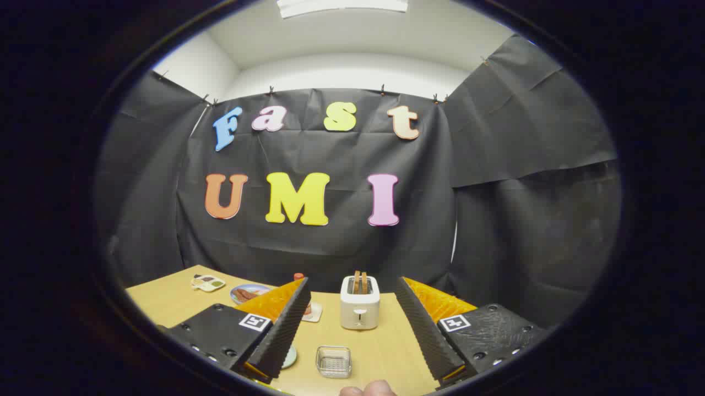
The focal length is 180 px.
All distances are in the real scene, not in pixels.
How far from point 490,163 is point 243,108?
1567mm

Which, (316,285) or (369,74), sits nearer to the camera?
(316,285)

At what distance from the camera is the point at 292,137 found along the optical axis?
92.3cm

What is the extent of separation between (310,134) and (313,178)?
0.309 metres

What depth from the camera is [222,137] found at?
863 millimetres

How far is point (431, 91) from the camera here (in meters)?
0.974

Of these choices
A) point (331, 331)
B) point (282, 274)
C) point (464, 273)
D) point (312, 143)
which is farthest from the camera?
point (312, 143)

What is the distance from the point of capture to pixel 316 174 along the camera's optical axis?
3.009ft

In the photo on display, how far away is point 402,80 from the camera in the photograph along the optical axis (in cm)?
98.3

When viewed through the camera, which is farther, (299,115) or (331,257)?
(299,115)

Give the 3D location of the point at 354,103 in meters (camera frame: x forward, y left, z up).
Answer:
(0.971, 0.020, 0.716)

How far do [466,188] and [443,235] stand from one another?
311 millimetres

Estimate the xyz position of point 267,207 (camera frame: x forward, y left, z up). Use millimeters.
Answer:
(867, 484, -39)

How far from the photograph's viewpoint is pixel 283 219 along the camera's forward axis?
2.851ft

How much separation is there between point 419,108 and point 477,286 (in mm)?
1221

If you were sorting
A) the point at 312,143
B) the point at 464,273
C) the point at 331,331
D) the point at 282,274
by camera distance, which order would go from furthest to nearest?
1. the point at 312,143
2. the point at 282,274
3. the point at 464,273
4. the point at 331,331

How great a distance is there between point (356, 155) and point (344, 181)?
177mm

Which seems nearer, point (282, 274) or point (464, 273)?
point (464, 273)

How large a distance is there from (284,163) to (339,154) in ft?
1.011

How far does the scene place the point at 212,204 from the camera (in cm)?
81.1

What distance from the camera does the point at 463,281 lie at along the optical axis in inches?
26.94

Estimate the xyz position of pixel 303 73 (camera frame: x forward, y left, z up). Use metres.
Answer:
(0.977, 0.421, 1.139)

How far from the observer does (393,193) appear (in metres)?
0.915
